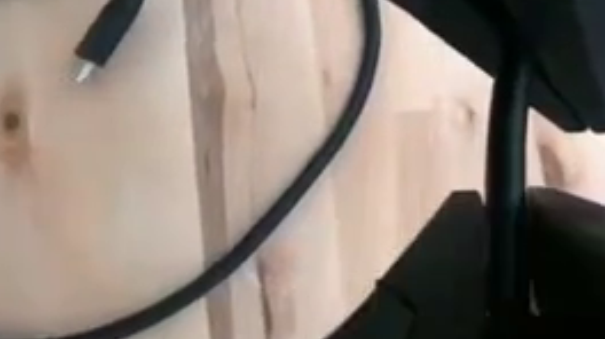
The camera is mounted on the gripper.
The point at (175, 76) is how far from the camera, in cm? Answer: 24.1
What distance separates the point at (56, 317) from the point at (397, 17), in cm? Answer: 14.7
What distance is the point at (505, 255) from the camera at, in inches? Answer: 3.6
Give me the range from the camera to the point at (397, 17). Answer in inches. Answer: 10.6
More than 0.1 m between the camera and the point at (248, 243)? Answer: Yep
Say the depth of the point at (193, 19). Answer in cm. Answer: 24.5
